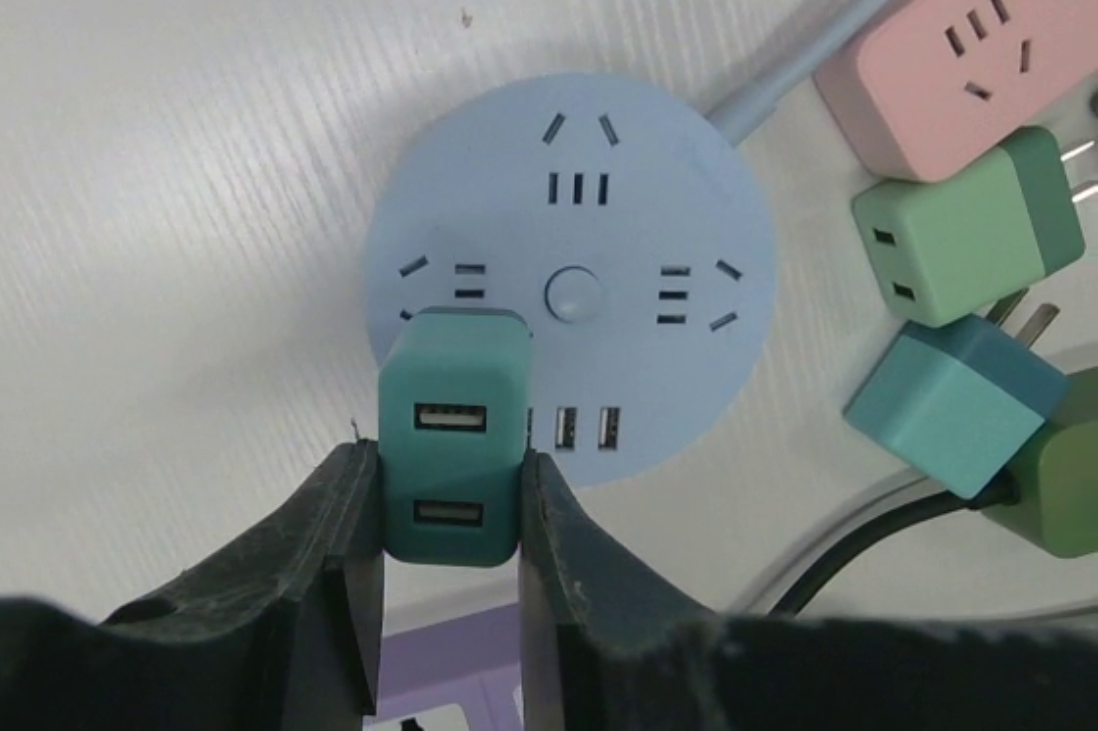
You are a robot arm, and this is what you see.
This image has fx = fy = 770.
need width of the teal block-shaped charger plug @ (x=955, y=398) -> 46 millimeters
